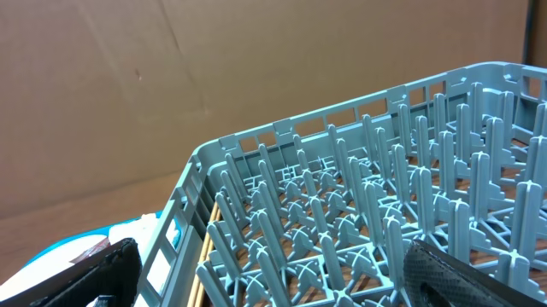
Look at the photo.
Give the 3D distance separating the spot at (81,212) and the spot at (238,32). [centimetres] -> Around 52 cm, point to point.
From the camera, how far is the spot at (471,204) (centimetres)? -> Looks like 29 cm.
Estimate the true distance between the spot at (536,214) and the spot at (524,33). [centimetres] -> They're about 54 cm apart.
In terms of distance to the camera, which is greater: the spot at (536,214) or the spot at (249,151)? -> The more distant is the spot at (249,151).
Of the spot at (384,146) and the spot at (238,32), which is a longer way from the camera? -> The spot at (238,32) is the farther one.
